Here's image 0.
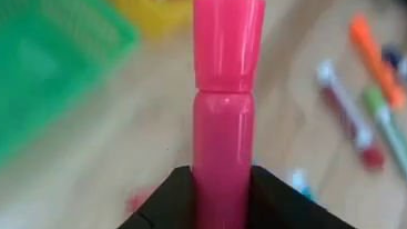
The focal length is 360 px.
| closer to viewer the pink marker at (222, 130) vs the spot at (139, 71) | pink marker at (222, 130) |
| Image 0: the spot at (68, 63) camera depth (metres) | 0.293 |
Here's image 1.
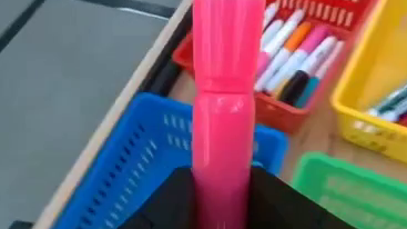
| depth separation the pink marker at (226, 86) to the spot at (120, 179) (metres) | 0.170 |
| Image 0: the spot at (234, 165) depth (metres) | 0.091 |
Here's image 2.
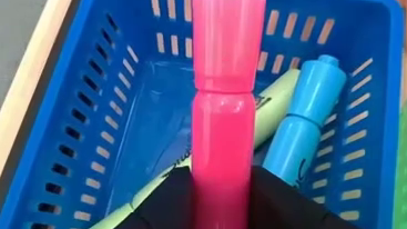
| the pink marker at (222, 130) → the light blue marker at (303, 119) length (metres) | 0.064 |
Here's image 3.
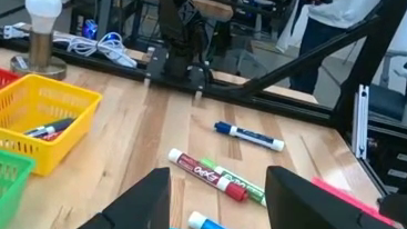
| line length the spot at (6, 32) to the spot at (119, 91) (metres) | 0.271 |
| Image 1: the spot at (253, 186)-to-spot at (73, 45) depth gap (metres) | 1.448 |
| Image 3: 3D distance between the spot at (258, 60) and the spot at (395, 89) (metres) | 1.545 |
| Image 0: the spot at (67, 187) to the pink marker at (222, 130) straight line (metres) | 0.200 |
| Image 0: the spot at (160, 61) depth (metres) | 0.332 |
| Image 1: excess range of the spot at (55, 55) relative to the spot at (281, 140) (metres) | 1.295 |
